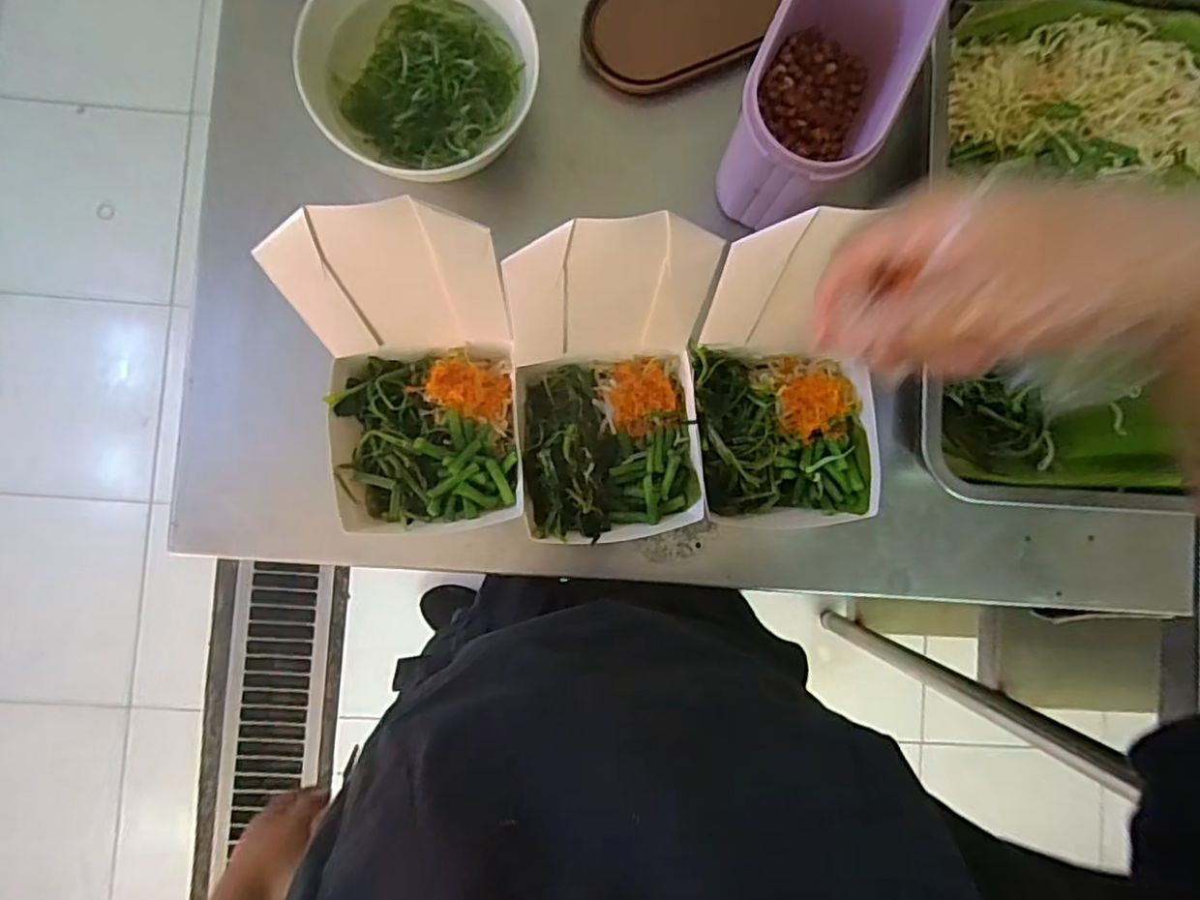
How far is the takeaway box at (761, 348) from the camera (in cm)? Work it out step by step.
Opposite edges: (777, 223), (796, 528)
Physical size ≈ 19.6 cm
Size in pixels = √((796 − 777)² + (528 − 223)²) = 306 px
Focal length ≈ 640 px
Depth = focal length × physical size ÷ size in pixels = 640 × 19.6 ÷ 306 = 41.0 cm
